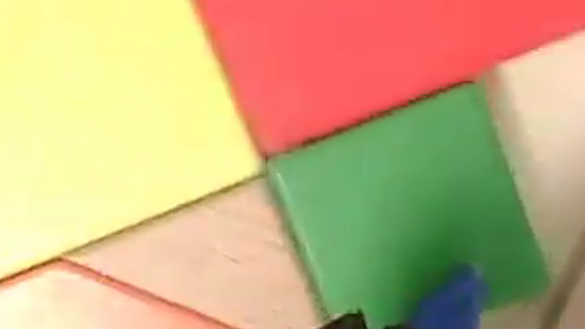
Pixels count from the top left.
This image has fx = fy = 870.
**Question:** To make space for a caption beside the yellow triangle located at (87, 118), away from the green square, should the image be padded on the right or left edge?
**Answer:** Left

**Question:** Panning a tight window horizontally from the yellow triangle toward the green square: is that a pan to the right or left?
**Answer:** Right

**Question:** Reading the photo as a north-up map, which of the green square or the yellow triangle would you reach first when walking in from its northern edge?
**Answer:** The yellow triangle

